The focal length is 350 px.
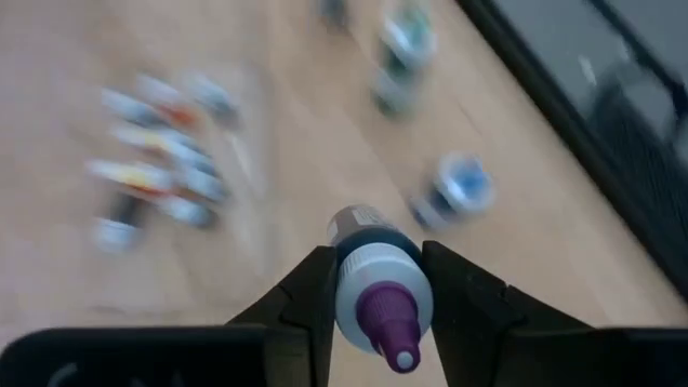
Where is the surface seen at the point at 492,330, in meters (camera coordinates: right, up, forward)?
(0.027, -0.025, 0.063)

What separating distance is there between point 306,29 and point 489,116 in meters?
0.200

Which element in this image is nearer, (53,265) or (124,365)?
(124,365)

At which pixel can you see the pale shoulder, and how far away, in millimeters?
[360, 274], 91 millimeters

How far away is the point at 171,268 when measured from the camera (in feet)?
0.971

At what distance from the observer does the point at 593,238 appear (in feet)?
1.002

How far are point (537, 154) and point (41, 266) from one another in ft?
1.474

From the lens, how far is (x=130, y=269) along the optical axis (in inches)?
11.63

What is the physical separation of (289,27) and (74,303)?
12.49 inches

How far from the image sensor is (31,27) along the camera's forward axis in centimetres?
35.2

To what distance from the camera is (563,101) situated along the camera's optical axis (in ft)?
1.057

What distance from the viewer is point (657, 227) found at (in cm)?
29.7

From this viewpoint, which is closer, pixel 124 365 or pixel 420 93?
pixel 124 365

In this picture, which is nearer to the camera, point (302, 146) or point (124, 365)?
point (124, 365)

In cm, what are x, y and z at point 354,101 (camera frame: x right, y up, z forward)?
(1.0, 8.8, 33.5)

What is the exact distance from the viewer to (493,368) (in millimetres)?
63

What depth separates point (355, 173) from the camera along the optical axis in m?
0.318

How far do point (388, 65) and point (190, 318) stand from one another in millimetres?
258
